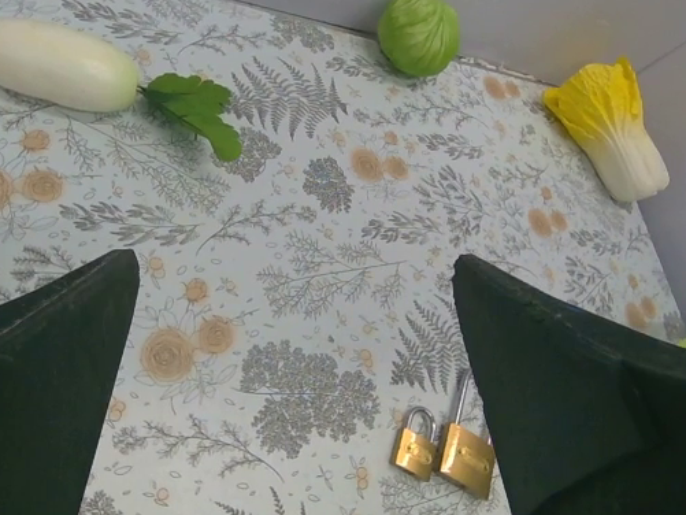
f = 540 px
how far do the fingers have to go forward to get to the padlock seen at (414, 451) Looks like 0.044 meters.
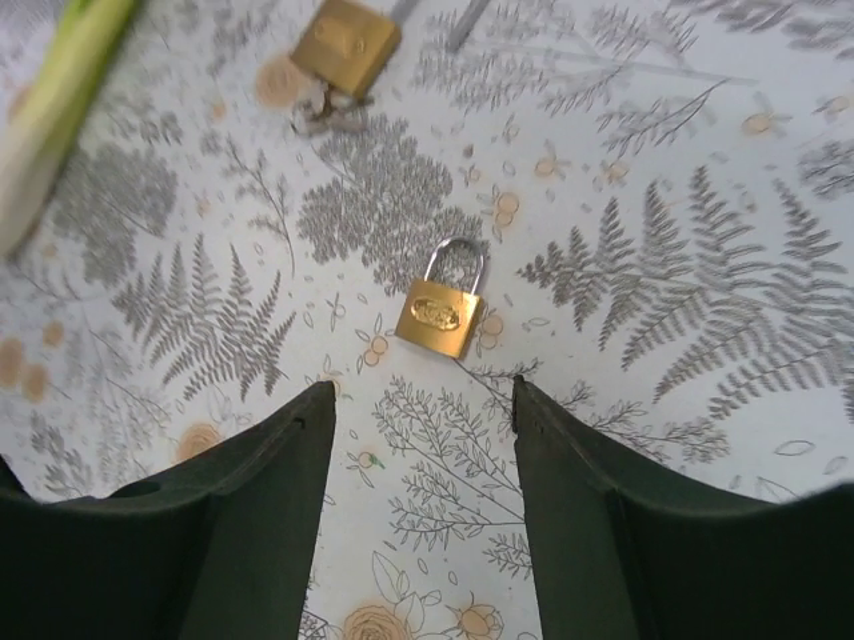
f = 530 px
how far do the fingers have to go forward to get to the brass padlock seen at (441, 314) Looks like 0.082 meters.
